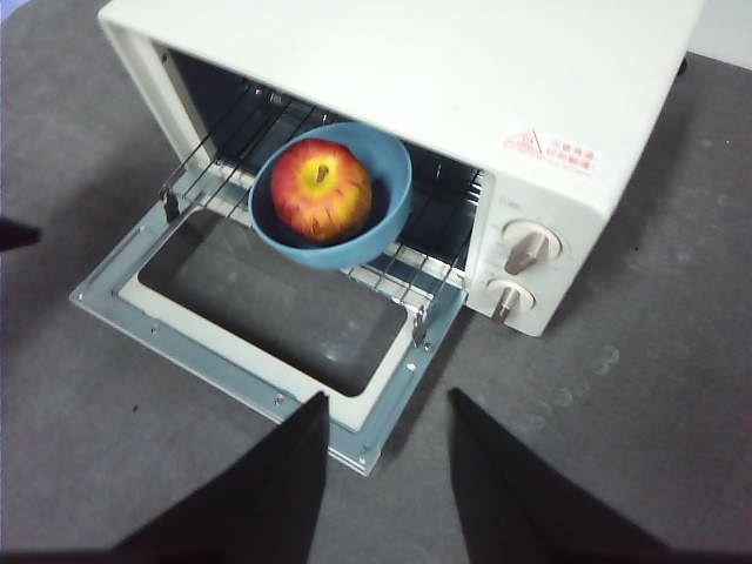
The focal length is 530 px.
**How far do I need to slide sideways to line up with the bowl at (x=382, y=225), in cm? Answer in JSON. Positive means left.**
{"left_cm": 0.2}

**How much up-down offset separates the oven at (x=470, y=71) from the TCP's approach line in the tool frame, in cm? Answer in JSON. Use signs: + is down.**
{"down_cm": -7.4}

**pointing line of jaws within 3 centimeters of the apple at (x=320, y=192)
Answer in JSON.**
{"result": false}

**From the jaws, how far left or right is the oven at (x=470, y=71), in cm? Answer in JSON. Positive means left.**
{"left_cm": -5.0}

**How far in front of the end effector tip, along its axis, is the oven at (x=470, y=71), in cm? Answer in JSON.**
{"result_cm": 23.6}

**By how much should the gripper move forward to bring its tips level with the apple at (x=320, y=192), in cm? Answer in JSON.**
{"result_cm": 25.1}

